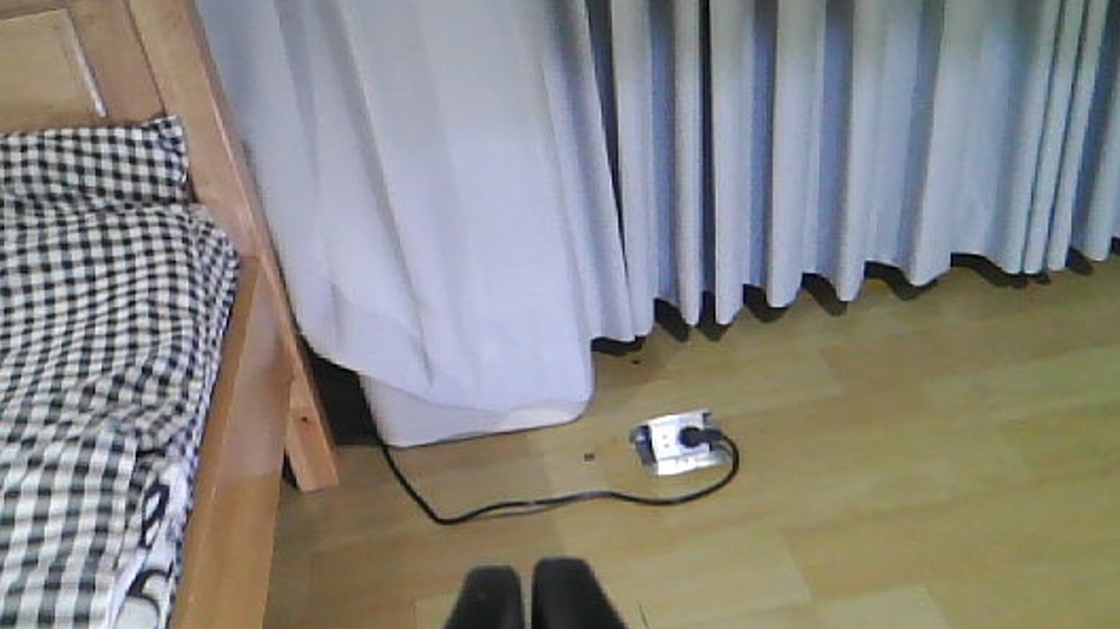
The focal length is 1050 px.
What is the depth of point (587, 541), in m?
1.445
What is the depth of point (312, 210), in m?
1.428
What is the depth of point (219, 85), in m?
1.308
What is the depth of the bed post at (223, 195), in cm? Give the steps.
Physical span ≈ 6.6 cm
Edge pixels: (202, 202), (252, 186)
Span in the image = √((252 − 202)² + (202 − 186)²) = 52 px
Depth = focal length × physical span / span in the image = 1050 × 6.6 / 52 = 133.3 cm
